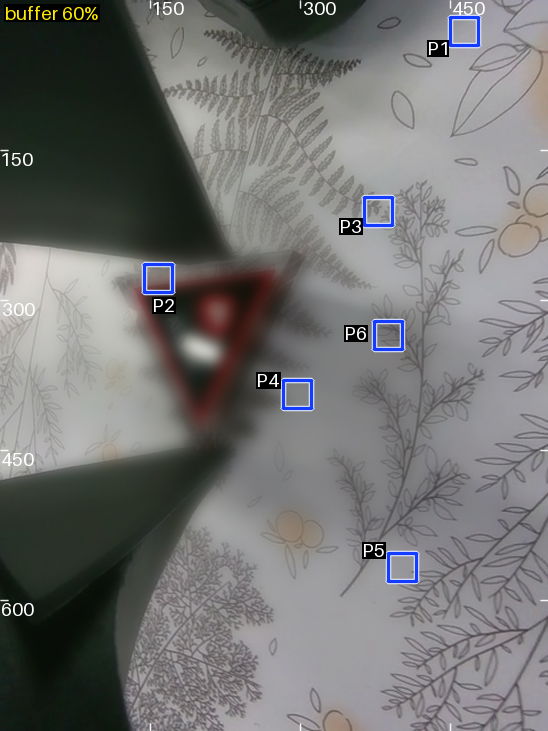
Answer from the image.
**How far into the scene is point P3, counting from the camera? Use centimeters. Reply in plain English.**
The estimated depth of point P3 from the camera is 12.9 centimeters.

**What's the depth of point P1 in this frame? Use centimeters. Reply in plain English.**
The camera sees point P1 at a depth of 11.9 centimeters.

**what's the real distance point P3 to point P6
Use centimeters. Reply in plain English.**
As the crow flies, point P3 to point P6 is 3.6 centimeters.

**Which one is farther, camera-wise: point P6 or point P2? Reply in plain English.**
Depth comparison of point P6 and point P2: the farther is point P2.

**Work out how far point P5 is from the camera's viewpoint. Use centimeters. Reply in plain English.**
In camera coordinates, point P5 has a depth of 12.7 centimeters.

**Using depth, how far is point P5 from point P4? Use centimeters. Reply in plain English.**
A straight line from point P5 to point P4 would be 5.8 centimeters long.

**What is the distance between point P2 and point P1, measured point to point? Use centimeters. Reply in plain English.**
Point P1 lies at a distance from point P2 of about 11.5 centimeters.

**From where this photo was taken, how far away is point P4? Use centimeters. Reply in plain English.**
From the lens, point P4 is about 14.1 centimeters away.

